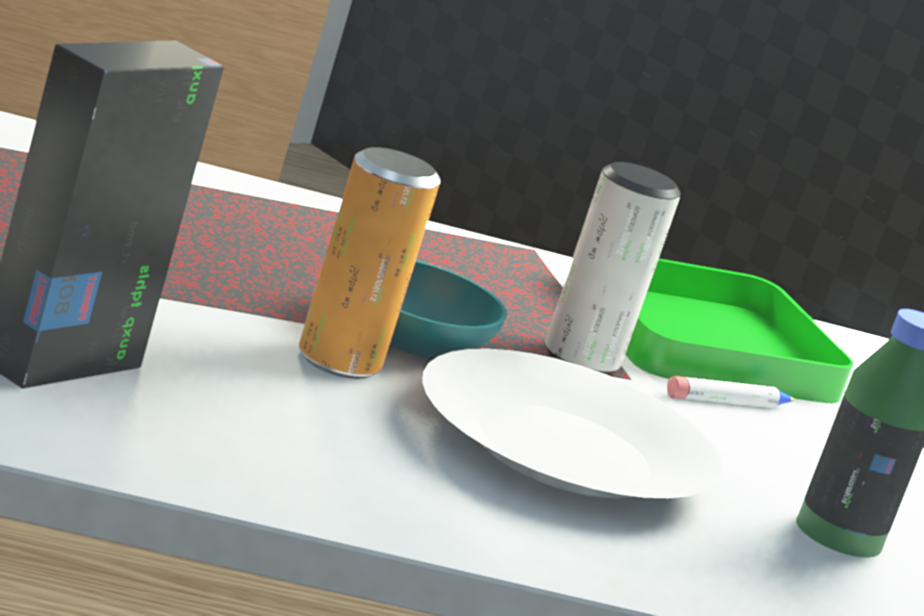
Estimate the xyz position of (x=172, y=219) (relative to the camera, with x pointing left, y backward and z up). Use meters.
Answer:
(0.162, -1.385, 0.049)

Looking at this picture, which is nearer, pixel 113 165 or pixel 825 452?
pixel 113 165

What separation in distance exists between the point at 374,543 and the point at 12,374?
223mm

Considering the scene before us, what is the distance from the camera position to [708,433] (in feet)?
5.242

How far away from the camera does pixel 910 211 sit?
13.056 feet

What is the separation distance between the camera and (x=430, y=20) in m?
4.760

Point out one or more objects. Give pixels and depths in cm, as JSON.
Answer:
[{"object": "tray", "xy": [734, 325], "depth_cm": 180.8}, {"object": "plate", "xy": [572, 425], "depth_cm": 152.8}]

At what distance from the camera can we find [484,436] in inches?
57.84

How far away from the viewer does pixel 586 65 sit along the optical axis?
447.3cm

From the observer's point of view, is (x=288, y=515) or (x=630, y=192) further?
(x=630, y=192)

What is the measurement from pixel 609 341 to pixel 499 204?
3.029 m

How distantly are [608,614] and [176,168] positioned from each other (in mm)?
341

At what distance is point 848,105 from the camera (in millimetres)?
4060

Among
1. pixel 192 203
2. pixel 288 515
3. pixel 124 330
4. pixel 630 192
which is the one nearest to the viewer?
pixel 288 515

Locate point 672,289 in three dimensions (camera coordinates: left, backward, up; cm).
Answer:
(-15.5, -182.7, 1.4)

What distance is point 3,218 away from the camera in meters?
1.575

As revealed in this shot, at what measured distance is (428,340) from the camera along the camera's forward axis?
1.537 metres

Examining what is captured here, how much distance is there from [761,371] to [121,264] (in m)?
0.514
